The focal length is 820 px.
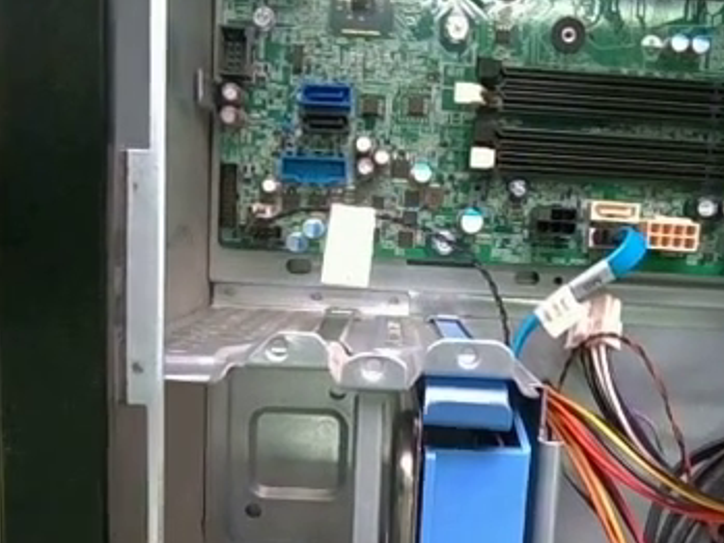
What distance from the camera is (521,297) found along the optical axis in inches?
11.96

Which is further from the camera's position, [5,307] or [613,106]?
[613,106]

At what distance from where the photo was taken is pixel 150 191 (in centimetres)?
14.6

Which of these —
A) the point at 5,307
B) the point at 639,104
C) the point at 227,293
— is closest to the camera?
the point at 5,307

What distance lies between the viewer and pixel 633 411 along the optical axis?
0.304m

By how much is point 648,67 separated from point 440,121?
2.96 inches

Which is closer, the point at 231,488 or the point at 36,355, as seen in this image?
the point at 36,355

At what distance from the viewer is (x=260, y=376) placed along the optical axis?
31.2 centimetres

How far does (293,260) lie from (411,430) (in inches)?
5.76

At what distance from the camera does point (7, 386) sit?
14.2 centimetres

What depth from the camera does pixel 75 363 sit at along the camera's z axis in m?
0.142

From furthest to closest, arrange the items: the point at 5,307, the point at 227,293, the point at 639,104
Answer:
1. the point at 227,293
2. the point at 639,104
3. the point at 5,307

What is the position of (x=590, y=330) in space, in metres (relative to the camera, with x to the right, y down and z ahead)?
(0.083, 0.021, 0.292)

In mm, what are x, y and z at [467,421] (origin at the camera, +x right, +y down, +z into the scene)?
(20, 29, 153)

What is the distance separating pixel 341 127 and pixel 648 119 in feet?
0.350

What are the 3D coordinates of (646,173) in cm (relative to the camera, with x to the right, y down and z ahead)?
(10.0, -3.4, 28.6)

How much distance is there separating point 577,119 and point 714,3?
0.063 m

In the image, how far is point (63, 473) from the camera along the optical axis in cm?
14.3

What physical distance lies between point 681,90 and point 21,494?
243mm

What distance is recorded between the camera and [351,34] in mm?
292

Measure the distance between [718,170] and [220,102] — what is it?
0.174m

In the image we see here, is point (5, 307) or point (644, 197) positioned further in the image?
point (644, 197)

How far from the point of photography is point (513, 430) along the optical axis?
16.8cm
